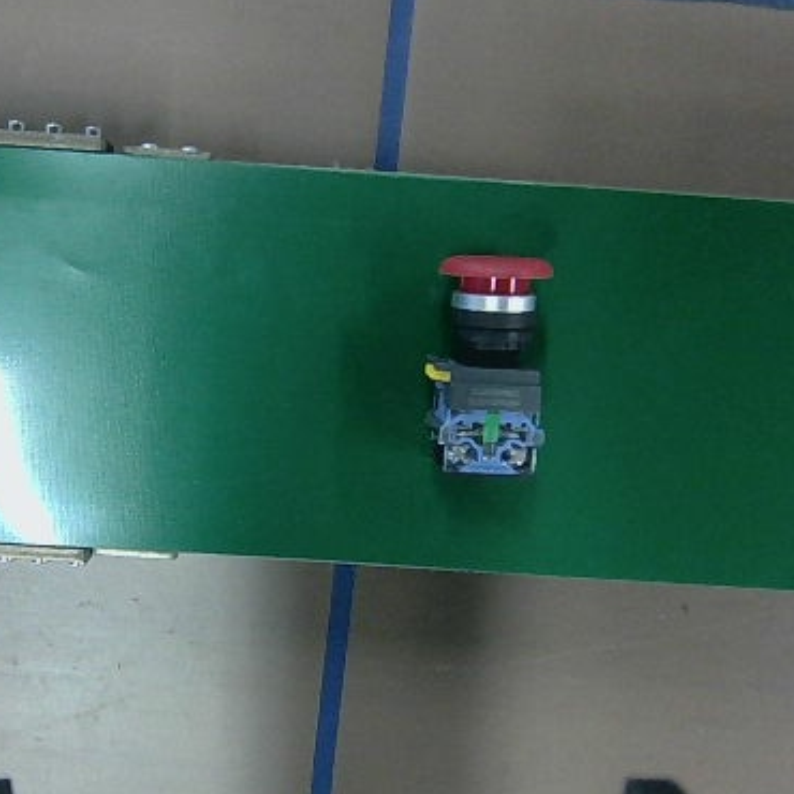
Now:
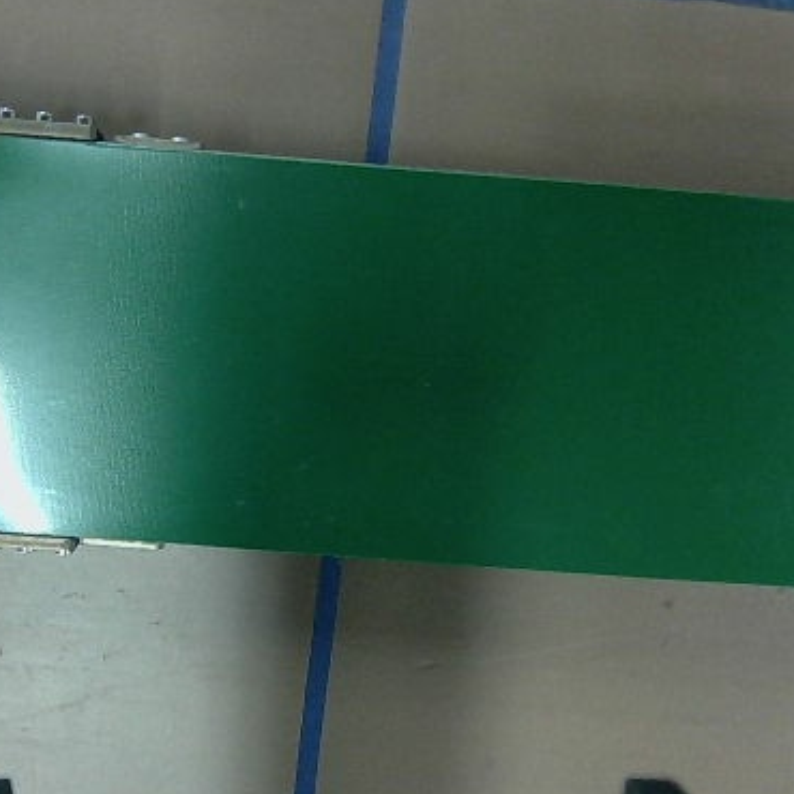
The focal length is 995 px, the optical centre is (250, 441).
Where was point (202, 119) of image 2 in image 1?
[211, 128]
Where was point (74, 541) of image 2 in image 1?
[87, 552]
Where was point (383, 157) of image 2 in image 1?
[391, 164]
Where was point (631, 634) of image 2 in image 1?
[647, 638]
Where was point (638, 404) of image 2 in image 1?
[651, 408]
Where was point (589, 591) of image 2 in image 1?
[603, 595]
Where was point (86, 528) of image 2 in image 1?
[97, 540]
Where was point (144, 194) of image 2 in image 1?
[154, 204]
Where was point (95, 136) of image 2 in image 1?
[104, 147]
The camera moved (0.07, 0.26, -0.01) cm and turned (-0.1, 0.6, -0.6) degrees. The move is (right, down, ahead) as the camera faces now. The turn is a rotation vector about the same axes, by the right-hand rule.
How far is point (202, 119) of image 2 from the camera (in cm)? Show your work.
In image 1: (211, 128)
Lens distortion: small
Without the rotation = (211, 128) rotated by (0.1, -0.6, 0.6) degrees = (204, 126)
Parallax in y = 126 − 119 = 7 px, too small to triangulate
Estimated depth ≈ 42.9 cm
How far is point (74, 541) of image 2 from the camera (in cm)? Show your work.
In image 1: (87, 552)
Lens distortion: small
Without the rotation = (87, 552) rotated by (0.1, -0.6, 0.6) degrees = (75, 549)
Parallax in y = 549 − 541 = 8 px, too small to triangulate
Estimated depth ≈ 38.7 cm
